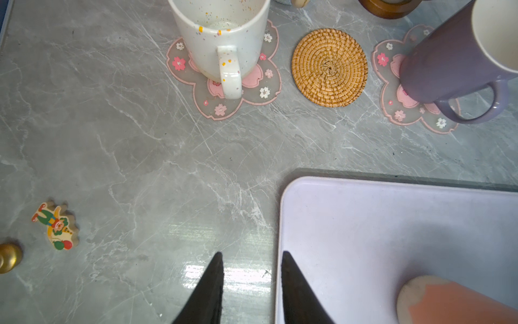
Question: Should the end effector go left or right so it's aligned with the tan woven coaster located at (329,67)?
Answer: right

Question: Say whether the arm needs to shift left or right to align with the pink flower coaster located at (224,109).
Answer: left

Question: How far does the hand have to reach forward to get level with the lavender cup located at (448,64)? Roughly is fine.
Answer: 16 cm

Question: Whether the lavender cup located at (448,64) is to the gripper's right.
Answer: yes

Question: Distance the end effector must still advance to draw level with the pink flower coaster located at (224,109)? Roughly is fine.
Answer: 18 cm

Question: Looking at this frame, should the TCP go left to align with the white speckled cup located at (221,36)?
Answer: yes

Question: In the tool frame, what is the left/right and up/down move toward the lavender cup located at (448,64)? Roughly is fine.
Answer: 22 cm right; 9 cm up

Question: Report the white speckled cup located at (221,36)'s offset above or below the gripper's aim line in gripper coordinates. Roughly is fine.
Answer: 10 cm up

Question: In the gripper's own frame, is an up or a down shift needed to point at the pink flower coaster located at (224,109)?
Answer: up

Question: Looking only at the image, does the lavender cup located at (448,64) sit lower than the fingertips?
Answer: no

